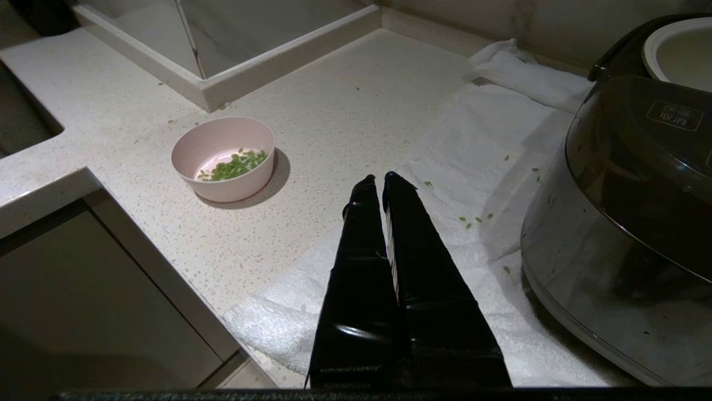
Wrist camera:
Between the rice cooker at (x=628, y=223) and the white towel at (x=473, y=133), the distance is 0.319 m.
Comparing how far the pot at (x=681, y=50) and the white towel at (x=473, y=133) are from the camera, the farther is the white towel.
Relative to the camera, the rice cooker at (x=628, y=223) sits at a depth of 0.186 m.
